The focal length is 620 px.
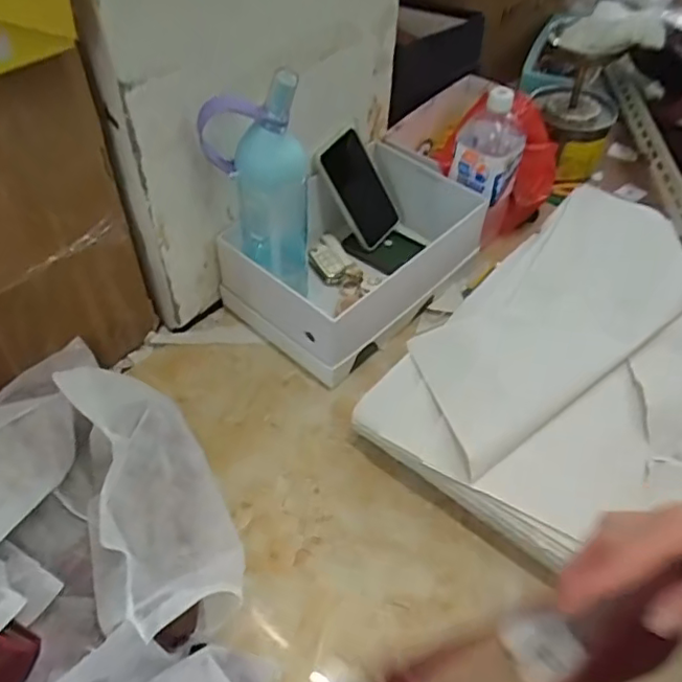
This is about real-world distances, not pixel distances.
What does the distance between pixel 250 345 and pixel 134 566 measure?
0.327 metres

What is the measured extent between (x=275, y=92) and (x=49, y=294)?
0.308m

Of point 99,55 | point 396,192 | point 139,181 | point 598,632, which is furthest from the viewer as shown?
point 396,192

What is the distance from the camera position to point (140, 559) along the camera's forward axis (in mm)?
542

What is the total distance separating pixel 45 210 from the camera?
1.931 ft

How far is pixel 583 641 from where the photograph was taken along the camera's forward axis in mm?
370

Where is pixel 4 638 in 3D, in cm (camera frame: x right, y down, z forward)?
(-23.2, 20.5, 43.1)

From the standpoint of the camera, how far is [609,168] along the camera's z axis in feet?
3.313

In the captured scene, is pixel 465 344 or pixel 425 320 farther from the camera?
pixel 425 320

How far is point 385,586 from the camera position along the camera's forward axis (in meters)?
0.606

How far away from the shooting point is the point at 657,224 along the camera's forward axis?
81.2 cm

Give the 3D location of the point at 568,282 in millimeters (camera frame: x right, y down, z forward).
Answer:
(281, -72, 772)

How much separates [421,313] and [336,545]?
0.326m

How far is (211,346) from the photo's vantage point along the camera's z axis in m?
0.794

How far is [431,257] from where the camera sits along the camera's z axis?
759 millimetres

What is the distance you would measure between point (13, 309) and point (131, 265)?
13.8cm

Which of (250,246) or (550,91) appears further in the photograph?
(550,91)

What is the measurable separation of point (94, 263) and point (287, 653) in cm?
43.6

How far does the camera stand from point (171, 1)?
518 millimetres

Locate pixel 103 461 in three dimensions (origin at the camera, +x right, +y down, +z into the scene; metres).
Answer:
(-0.237, 0.120, 0.622)

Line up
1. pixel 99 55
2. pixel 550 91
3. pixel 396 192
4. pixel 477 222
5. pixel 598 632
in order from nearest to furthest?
1. pixel 598 632
2. pixel 99 55
3. pixel 477 222
4. pixel 396 192
5. pixel 550 91

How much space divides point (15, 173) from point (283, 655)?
1.605 feet

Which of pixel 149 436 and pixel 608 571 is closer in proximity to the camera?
pixel 608 571
